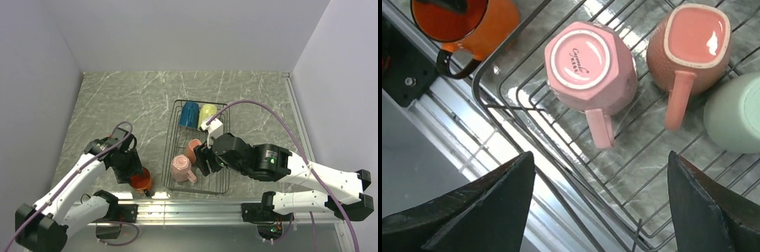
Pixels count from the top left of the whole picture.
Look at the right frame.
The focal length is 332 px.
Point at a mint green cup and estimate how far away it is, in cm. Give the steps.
Location: (756, 111)
Edge pixels: (757, 72), (757, 153)
Span in the image = 153 - 72 = 81 px
Real span ~ 6.6 cm
Distance = focal length * real span / span in the image = 332 * 6.6 / 81 = 27.1 cm
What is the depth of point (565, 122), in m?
0.400
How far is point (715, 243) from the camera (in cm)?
7.7
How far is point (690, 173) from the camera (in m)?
0.114
